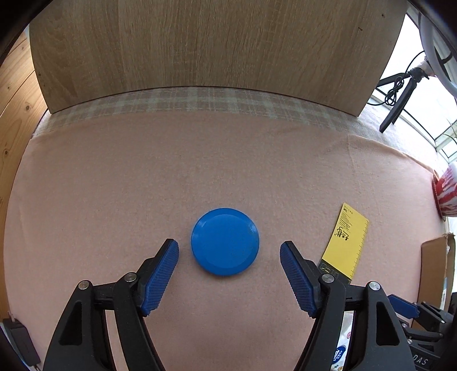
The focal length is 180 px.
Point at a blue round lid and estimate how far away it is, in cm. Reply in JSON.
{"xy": [224, 240], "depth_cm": 12.2}
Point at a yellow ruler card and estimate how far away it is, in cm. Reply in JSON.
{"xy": [343, 250], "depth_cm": 14.1}
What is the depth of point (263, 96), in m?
0.20
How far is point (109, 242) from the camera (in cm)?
11.8
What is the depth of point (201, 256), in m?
0.12
